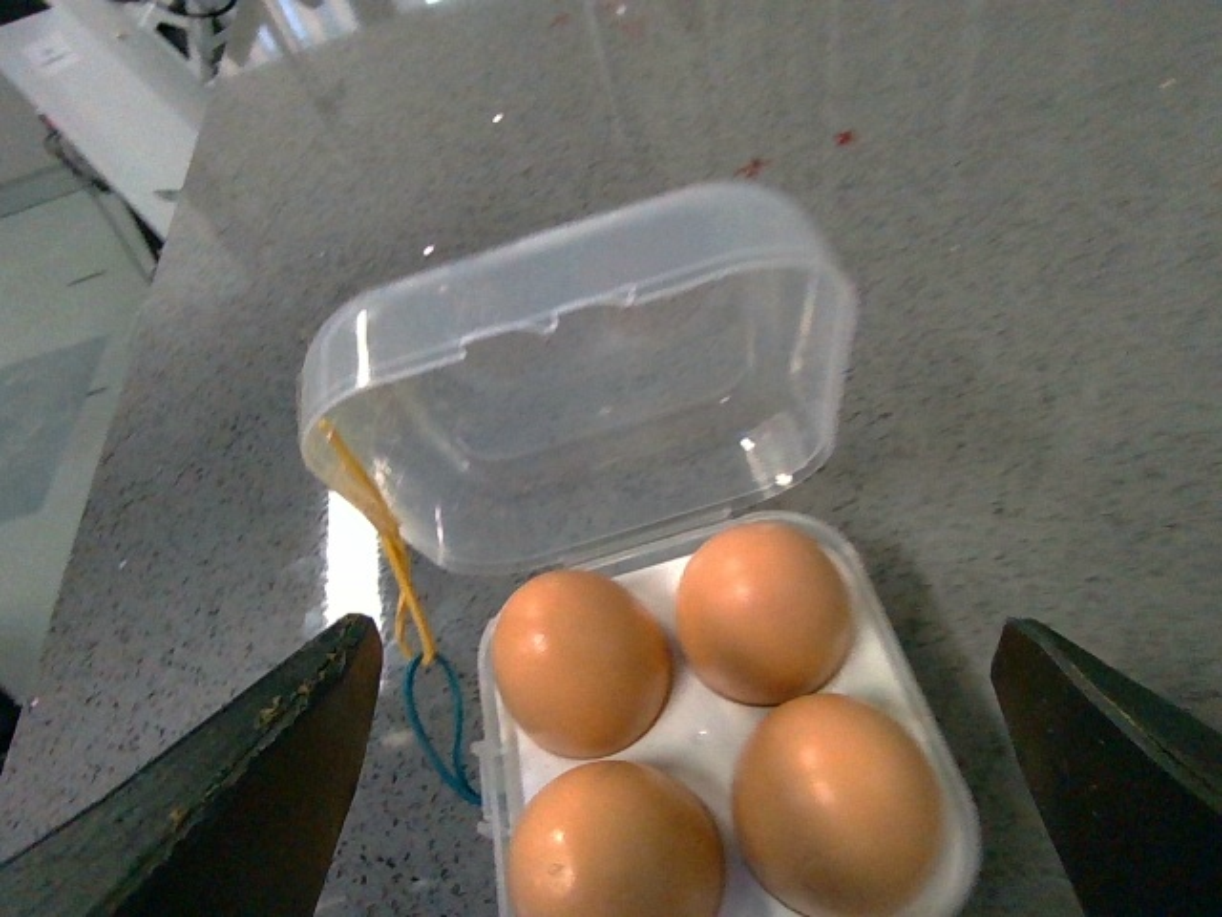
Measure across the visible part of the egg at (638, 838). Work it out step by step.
Physical size: about 4.1 cm
Opposite edges: (512, 838), (718, 838)
Size in pixels = 718 - 512 = 206 px
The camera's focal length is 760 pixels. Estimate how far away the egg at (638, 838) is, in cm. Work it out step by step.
Depth = focal length * physical size / size in pixels = 760 * 4.1 / 206 = 15.1 cm
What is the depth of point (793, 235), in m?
0.118
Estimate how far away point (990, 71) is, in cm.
36.1
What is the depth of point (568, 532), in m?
0.205
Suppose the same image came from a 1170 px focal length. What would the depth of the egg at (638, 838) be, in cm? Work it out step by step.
Depth = focal length * physical size / size in pixels = 1170 * 4.1 / 206 = 23.3 cm
